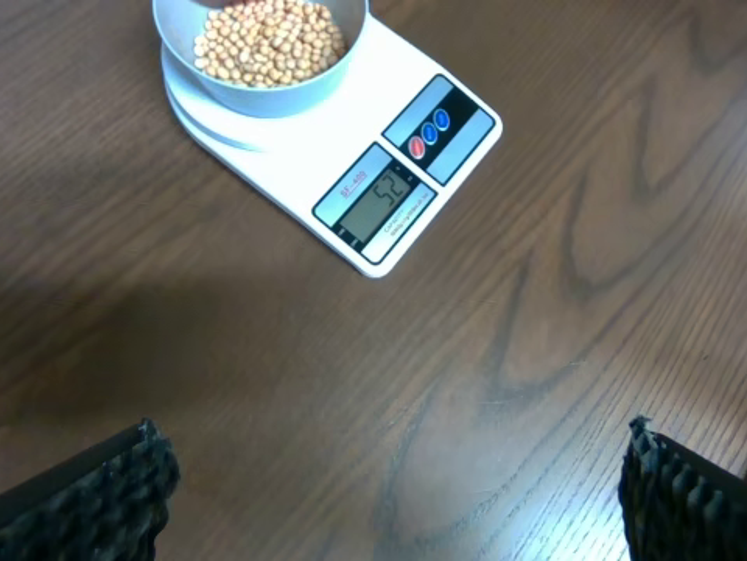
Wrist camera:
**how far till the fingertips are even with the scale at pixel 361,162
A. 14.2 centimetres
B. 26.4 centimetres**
B

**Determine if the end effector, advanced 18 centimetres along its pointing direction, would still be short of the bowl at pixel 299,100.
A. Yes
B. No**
A

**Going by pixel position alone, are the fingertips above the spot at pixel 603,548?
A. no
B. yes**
B

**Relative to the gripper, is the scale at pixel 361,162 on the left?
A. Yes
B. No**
A

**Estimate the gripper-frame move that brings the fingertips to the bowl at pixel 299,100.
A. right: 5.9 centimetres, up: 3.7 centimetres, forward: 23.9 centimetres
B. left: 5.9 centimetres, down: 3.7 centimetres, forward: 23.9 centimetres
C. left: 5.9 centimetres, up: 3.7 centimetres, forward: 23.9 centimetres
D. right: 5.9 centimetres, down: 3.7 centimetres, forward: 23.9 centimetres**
C

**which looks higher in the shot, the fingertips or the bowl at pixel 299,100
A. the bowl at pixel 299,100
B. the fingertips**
A

